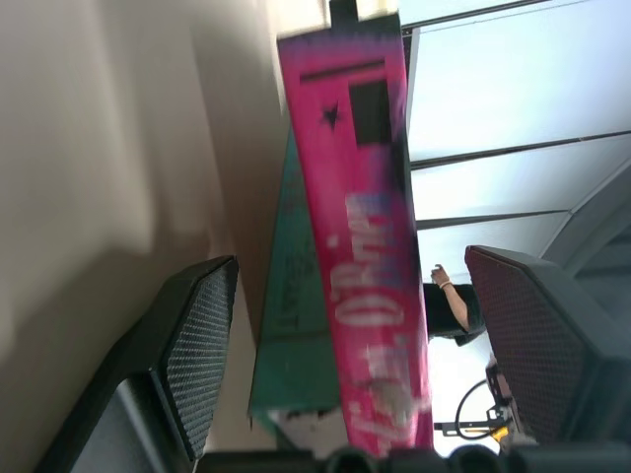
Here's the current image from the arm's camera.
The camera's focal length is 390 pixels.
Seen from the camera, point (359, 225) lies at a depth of 9.5 cm.
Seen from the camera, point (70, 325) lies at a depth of 6.2 cm.
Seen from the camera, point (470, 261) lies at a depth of 10.9 cm.
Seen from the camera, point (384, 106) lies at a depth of 8.2 cm.
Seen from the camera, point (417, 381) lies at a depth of 10.9 cm.
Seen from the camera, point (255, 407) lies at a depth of 12.3 cm.
